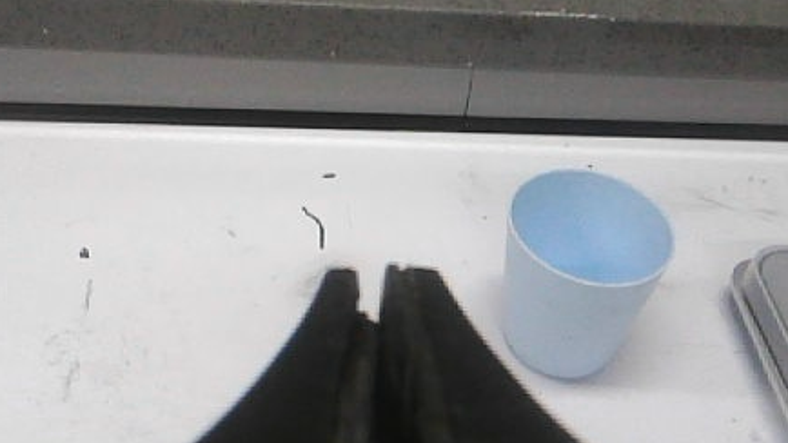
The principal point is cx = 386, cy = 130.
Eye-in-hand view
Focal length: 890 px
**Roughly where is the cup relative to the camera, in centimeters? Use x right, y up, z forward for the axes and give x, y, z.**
[10.3, -5.5, 45.2]

